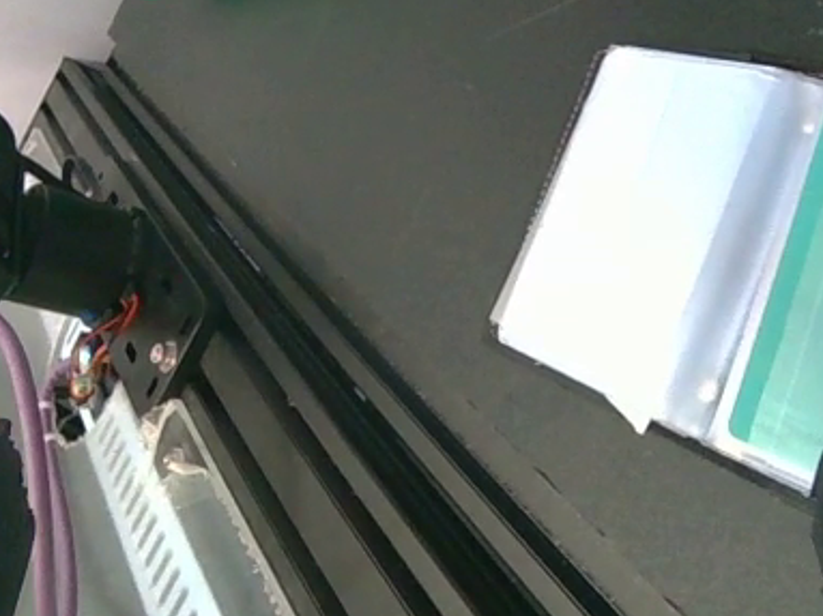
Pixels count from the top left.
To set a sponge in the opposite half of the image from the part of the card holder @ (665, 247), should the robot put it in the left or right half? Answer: left
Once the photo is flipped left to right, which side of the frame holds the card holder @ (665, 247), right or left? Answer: left
